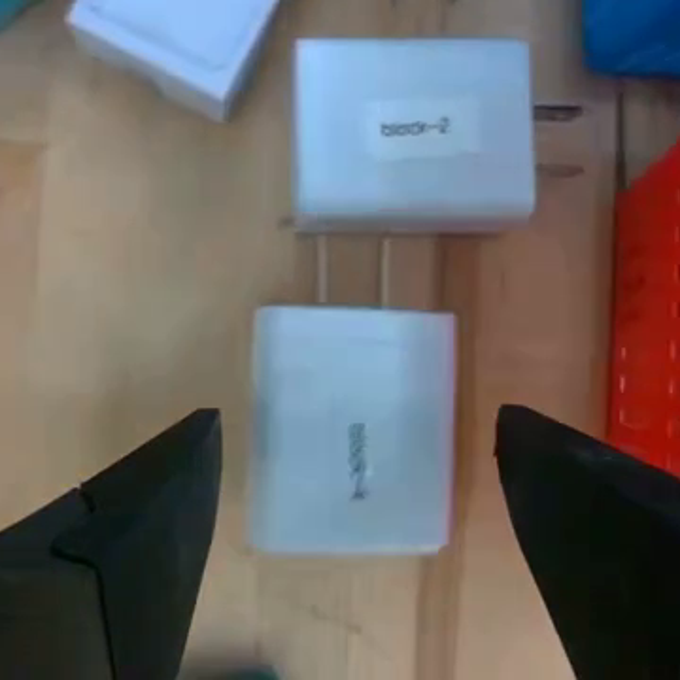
1. Checking: how far is the white charger block seen at column 416, row 159 from my camera right now in m?
0.119
2. Tell me how wide the white charger block seen at column 416, row 159 is. Give it in m.
0.047
3. Looking at this photo, what's the depth of the white plug block seen at column 186, row 40 in m?
0.123
